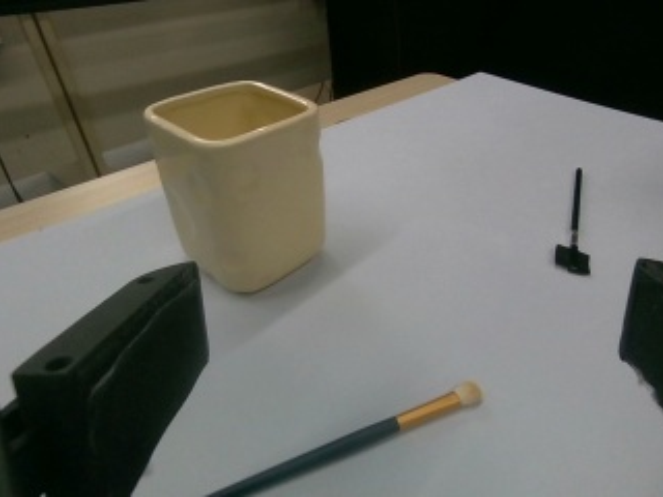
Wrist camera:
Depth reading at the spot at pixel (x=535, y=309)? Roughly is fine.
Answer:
approximately 28 cm
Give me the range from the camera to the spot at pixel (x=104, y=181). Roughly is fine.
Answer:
approximately 48 cm
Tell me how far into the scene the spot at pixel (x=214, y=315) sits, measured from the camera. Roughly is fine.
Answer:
approximately 29 cm
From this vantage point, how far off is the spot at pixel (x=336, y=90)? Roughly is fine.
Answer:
approximately 149 cm
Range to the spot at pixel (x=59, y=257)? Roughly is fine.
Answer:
approximately 34 cm
